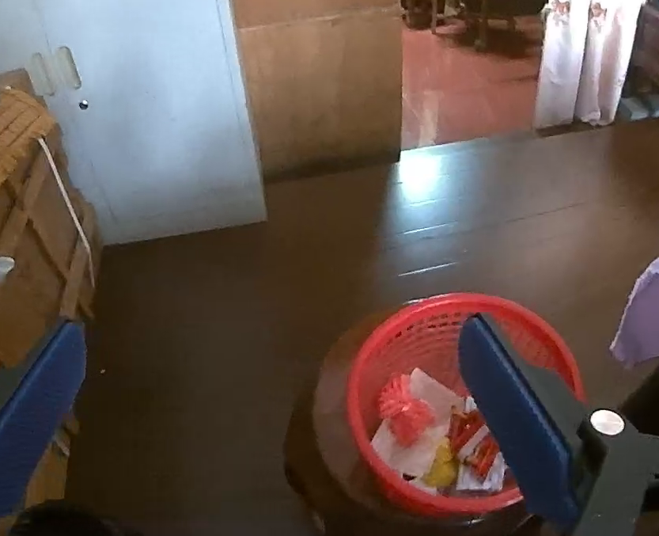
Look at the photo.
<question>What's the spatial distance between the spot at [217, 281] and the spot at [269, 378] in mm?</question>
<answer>Roughly 339 mm</answer>
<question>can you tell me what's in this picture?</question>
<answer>a gripper with blue pads is over a red plastic basket holding some wrappers and paper, in a room with a dark floor, a pale door and an opening to a red-floored area.</answer>
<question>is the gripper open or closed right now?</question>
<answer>it's open, with its two blue-padded fingers spread wide apart.</answer>
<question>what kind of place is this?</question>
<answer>it looks like a room in a home with a dark, shiny floor.</answer>
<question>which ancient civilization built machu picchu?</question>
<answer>the inca</answer>
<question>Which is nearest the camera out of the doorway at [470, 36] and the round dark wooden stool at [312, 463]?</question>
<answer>The round dark wooden stool</answer>
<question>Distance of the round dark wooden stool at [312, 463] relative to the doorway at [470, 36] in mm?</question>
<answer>Roughly 2818 mm</answer>
